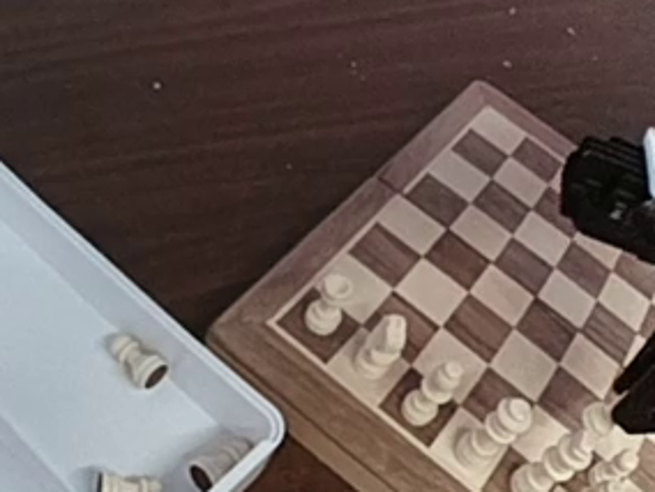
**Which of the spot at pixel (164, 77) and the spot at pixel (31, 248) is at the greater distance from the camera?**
the spot at pixel (164, 77)

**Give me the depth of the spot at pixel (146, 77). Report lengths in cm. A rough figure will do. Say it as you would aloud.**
forty-eight centimetres

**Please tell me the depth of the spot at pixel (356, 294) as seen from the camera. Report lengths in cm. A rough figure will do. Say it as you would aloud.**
thirty-nine centimetres

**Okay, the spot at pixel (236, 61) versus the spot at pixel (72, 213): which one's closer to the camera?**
the spot at pixel (72, 213)

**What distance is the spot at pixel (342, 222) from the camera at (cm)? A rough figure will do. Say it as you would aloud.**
forty-one centimetres

